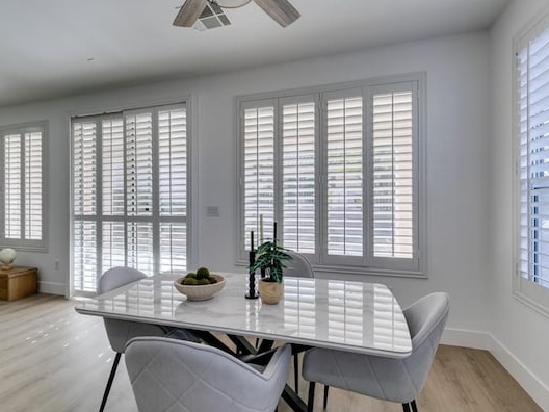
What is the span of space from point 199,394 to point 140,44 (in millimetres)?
2932

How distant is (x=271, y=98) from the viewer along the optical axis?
339 cm

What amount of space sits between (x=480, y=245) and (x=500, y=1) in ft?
6.08

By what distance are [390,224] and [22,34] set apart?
3.59 m

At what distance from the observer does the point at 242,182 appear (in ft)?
11.5

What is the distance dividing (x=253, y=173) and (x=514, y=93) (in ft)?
7.29

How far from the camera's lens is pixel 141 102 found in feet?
12.8

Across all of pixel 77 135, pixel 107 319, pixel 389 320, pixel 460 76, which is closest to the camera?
pixel 389 320

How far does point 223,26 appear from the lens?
2.58 metres

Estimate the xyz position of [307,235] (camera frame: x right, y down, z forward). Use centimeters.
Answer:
(32, 29, 330)

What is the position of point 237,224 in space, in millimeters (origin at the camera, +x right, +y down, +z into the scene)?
(-406, 196, 3544)

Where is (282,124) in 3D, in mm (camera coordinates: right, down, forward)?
(72, -833, 3354)

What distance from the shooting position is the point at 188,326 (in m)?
1.41

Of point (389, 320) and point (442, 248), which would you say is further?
point (442, 248)

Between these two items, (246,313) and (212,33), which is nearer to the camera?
(246,313)

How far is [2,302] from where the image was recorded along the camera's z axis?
161 inches

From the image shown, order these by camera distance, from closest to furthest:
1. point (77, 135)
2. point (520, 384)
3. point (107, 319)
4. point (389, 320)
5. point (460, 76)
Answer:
point (389, 320)
point (107, 319)
point (520, 384)
point (460, 76)
point (77, 135)

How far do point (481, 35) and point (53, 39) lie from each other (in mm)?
3666

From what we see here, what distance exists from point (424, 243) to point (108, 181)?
12.1 ft

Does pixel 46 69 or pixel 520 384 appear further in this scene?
pixel 46 69

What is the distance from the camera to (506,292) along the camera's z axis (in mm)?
2588

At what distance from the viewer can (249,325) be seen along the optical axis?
1.40 metres

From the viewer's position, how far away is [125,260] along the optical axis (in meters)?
4.02
